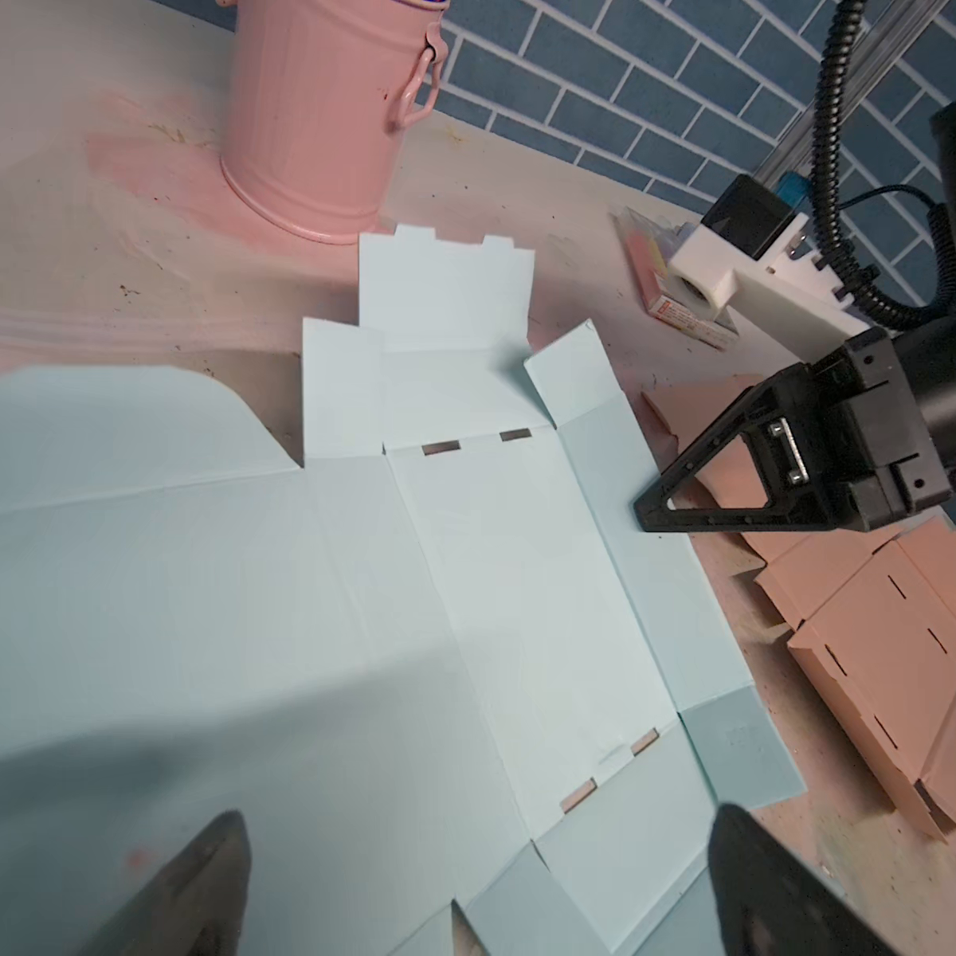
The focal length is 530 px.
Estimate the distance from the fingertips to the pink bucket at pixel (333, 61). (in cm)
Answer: Roughly 30.1 cm
